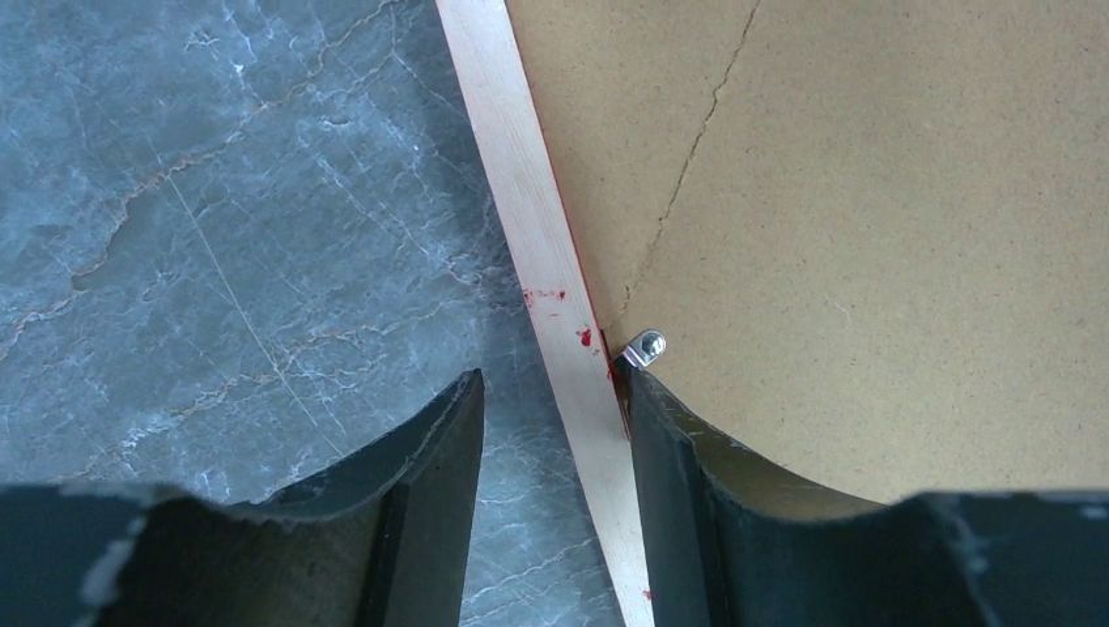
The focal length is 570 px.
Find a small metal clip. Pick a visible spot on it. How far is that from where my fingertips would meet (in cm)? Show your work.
Where the fingertips would meet: at (556, 385), depth ~ 14.9 cm
Small metal clip: at (644, 348), depth ~ 15.3 cm
Ahead = object depth - fingertip depth = 15.3 - 14.9 = 0.4 cm
Right of the fingertips ~ 2.4 cm
Down from the fingertips ~ -1.0 cm
Distance = sqrt(ahead**2 + right**2 + down**2) = sqrt(0.4**2 + 2.4**2 + (-1.0)**2) = 2.6 cm
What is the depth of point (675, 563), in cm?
9.3
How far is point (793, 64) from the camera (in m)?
0.137
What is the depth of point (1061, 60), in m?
0.132
